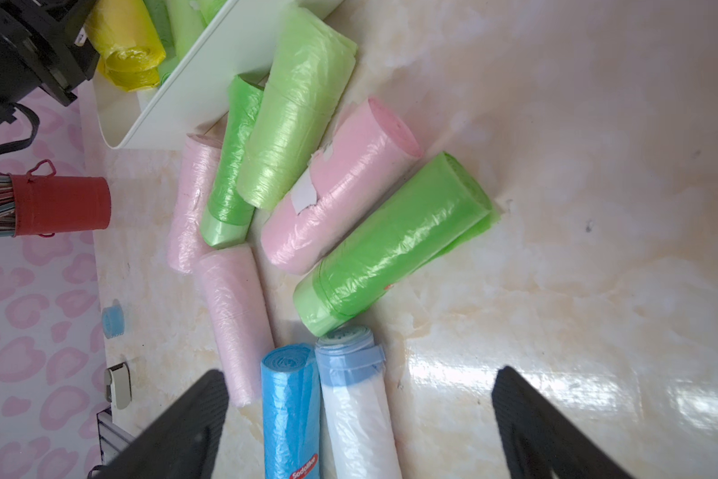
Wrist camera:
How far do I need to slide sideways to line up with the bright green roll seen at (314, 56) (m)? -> 0.028 m to the left
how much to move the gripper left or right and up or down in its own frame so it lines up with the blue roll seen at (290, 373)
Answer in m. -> 0.052 m to the left, 0.129 m down
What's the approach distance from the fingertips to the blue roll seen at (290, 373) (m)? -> 0.103 m
